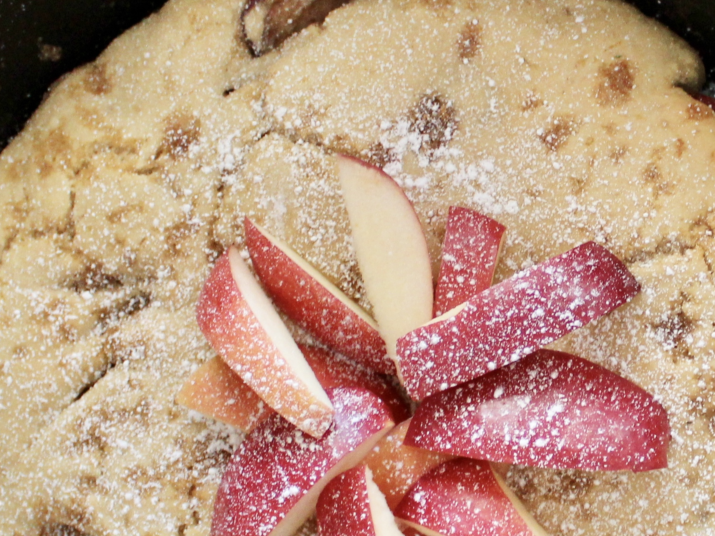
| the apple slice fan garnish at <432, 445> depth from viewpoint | 18 in |
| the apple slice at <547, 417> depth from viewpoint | 17 in |
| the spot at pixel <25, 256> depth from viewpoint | 19 in |
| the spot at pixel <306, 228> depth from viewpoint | 19 in |
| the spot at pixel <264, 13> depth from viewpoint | 19 in |
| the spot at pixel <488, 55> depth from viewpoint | 19 in |
